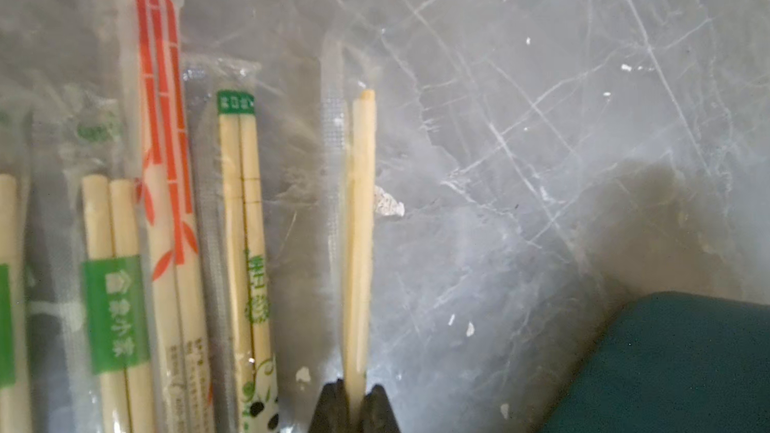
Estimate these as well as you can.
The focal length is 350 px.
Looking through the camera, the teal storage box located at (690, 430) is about 10.5 centimeters away.
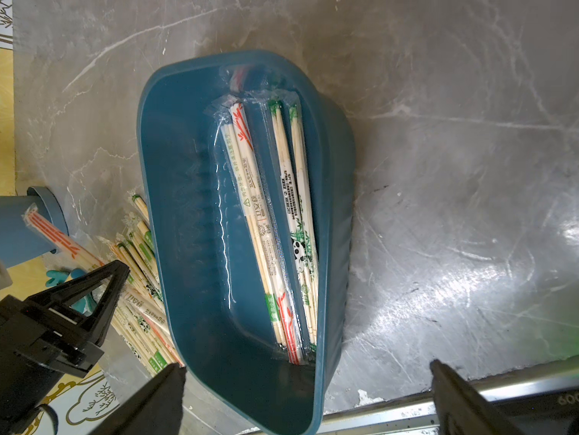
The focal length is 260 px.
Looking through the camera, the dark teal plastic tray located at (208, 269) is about 25.2 centimeters away.
